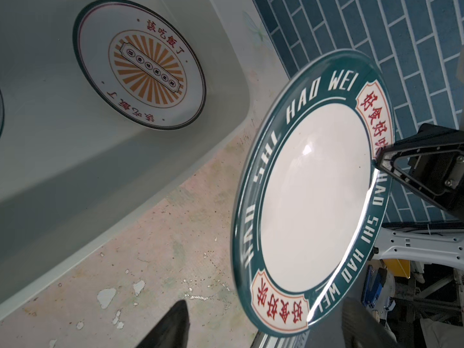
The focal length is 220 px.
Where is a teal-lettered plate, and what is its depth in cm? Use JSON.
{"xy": [312, 197], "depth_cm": 15.3}
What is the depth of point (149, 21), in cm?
34.4
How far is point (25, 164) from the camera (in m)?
0.227
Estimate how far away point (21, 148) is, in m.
0.227
